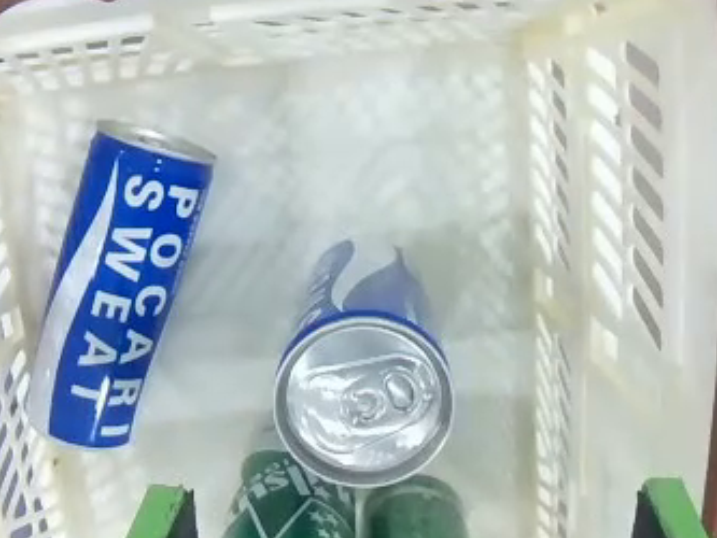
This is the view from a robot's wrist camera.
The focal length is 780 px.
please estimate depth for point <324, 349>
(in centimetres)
Approx. 21.6cm
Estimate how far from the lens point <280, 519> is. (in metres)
Approx. 0.255m
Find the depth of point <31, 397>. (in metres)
Approx. 0.308m
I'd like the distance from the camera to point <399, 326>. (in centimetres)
Approx. 21.5cm
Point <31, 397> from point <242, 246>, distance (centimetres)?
Approx. 11.3cm
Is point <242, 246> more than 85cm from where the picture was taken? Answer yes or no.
No
